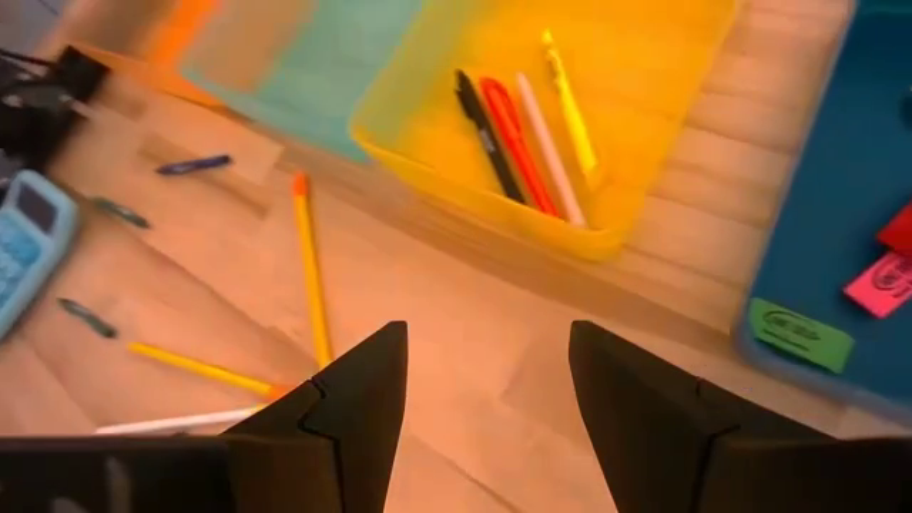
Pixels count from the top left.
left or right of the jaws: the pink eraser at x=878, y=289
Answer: The pink eraser at x=878, y=289 lies to the gripper's right.
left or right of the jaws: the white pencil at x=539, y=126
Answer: The white pencil at x=539, y=126 lies to the gripper's right.
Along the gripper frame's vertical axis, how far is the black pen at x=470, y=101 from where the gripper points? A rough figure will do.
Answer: The TCP, moving up or down in the gripper's own frame to center on the black pen at x=470, y=101, needs to go 4 cm up.
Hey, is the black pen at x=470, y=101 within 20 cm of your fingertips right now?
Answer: nope
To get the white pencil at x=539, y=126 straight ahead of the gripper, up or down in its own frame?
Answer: In the tool frame, pointing straight at the white pencil at x=539, y=126 requires the gripper to move up.
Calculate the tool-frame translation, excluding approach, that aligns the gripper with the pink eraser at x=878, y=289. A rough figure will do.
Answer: Aligning the claw with the pink eraser at x=878, y=289 in the gripper's frame takes 20 cm right and 4 cm down.
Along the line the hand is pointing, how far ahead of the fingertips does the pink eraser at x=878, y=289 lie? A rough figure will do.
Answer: Moving straight along its axis, the tool tip reaches the level of the pink eraser at x=878, y=289 after 11 cm.
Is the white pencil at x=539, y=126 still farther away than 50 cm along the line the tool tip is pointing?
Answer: nope
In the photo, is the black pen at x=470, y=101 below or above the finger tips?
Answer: The black pen at x=470, y=101 appears above the finger tips in the photo.
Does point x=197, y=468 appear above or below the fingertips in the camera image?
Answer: In the camera image, point x=197, y=468 is below the fingertips.
